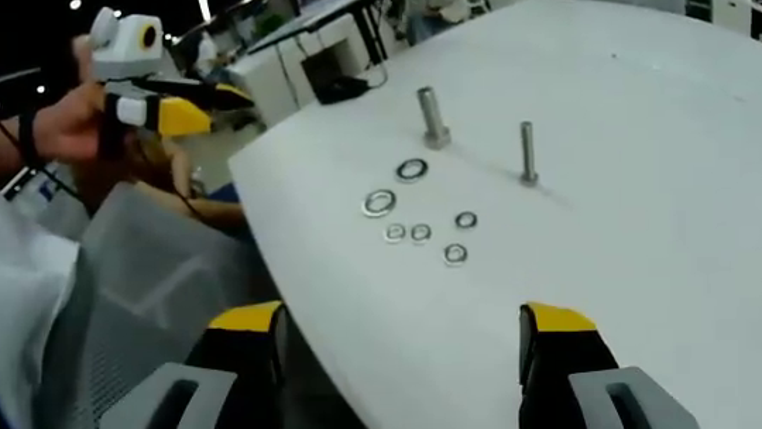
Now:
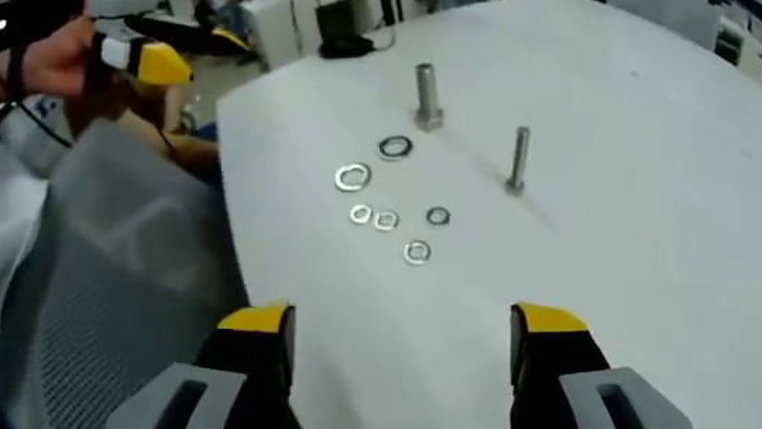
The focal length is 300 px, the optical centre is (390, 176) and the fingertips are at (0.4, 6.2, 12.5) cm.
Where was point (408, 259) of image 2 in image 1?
[447, 263]
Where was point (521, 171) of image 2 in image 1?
[532, 164]
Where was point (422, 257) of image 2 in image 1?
[460, 258]
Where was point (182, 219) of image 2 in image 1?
[213, 280]
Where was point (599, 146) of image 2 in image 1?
[598, 128]
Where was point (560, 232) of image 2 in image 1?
[580, 210]
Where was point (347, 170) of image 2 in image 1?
[371, 198]
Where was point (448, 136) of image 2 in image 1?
[458, 150]
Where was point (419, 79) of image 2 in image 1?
[422, 103]
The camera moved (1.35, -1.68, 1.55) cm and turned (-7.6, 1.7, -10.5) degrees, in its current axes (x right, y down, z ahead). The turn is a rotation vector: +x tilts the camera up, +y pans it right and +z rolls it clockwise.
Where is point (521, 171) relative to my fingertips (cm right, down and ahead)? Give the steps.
Match in image 1: (532, 164)
Lens distortion: small
Corrected for the turn = (532, 164) rotated by (7.6, -1.7, 10.5) degrees = (526, 150)
Shift in y = 150 − 171 = -21 px
Pixels from centre = 150 − 176 = -26 px
Depth = (focal length × move down − pixels from centre × move ahead) / shift = (300 × (-1.68) − (-26) × 1.55) / (-21) = (-504 − (-40.3)) / (-21) = -463.7 / (-21) = 22.1 cm
Right of the camera ≈ 10.3 cm
Down from the camera ≈ -0.4 cm
Offset = (right, down, depth) − fingertips = (10.3, -0.4, 22.1) − (0.4, 6.2, 12.5) = (9.9, -6.6, 9.6) cm
Would closing now pinch that exact spot? no
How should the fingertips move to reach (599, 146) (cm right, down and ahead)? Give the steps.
Match in image 1: (598, 128)
Lens distortion: too large to triangulate
Estimated depth ≈ 25.6 cm
Right of the camera ≈ 21.7 cm
Down from the camera ≈ -3.2 cm
Offset = (right, down, depth) − fingertips = (21.7, -3.2, 25.6) − (0.4, 6.2, 12.5) = (21.3, -9.4, 13.1) cm
Would closing now pinch that exact spot? no
